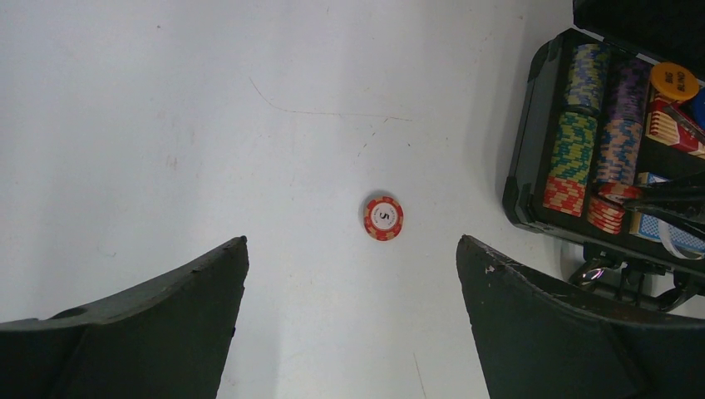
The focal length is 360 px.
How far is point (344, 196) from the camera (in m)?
0.353
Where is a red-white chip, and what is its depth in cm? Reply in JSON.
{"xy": [382, 208], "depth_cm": 35.6}
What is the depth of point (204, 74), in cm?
33.3
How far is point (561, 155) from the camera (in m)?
0.342
